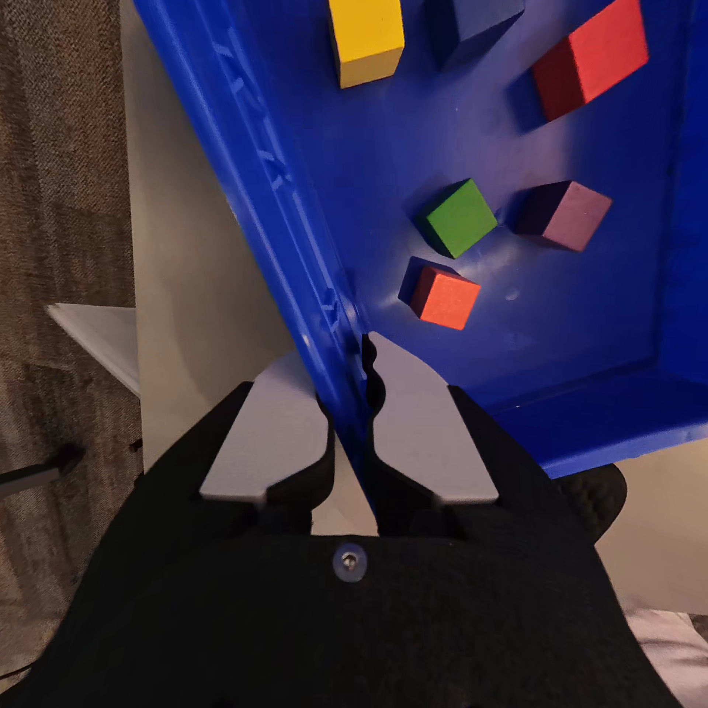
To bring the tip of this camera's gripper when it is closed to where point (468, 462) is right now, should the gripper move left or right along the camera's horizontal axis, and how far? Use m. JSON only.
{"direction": "right", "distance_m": 0.028}

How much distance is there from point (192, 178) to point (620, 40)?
0.188 meters

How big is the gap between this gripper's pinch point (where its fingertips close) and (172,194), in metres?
0.118

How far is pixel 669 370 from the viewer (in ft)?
0.643

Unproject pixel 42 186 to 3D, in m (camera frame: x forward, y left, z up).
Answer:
(0.752, 0.790, 0.424)

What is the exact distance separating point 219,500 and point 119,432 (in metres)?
1.305

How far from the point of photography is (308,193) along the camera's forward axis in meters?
0.136

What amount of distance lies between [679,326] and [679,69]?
0.434 feet

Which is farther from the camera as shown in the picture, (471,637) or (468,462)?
(468,462)

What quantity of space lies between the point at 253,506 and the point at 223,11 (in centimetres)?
13.7

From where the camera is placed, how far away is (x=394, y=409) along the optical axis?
8.6cm

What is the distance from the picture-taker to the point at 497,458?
72 mm

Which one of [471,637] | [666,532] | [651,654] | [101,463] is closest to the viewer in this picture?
[471,637]

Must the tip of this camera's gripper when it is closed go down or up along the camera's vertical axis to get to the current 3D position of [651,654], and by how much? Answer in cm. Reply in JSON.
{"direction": "down", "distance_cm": 36.9}

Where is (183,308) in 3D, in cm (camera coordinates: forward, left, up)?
(17.5, 10.1, 2.7)

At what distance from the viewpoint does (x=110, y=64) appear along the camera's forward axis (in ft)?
2.174

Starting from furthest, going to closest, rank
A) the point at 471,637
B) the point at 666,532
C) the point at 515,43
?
the point at 666,532, the point at 515,43, the point at 471,637

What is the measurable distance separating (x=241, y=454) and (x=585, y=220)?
17.4cm

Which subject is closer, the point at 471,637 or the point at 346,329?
the point at 471,637

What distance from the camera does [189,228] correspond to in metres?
0.158

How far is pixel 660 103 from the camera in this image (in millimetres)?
142

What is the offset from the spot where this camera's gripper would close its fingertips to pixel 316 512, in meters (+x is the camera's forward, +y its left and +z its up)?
(0.105, 0.030, -0.140)

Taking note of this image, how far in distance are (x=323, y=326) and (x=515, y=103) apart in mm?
146

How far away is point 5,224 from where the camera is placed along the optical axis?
2.571 feet

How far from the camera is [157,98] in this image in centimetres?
13.5

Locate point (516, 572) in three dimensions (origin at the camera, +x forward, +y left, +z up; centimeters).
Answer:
(4.9, -2.7, -3.6)

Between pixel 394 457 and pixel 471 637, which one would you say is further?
pixel 394 457
